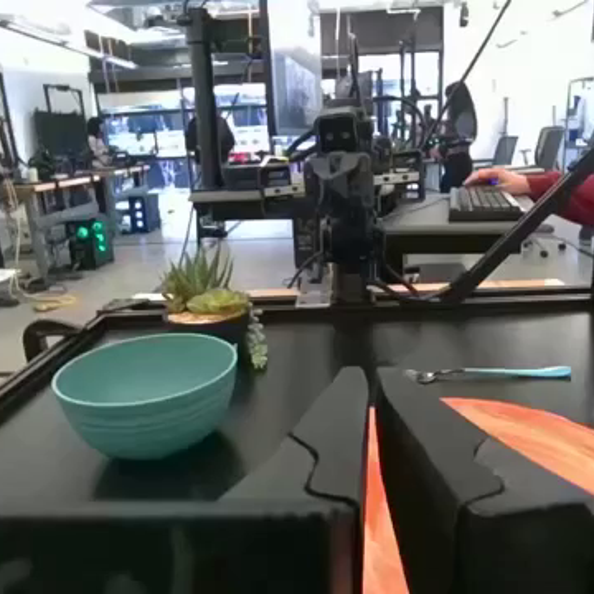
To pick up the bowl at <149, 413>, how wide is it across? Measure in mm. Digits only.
130
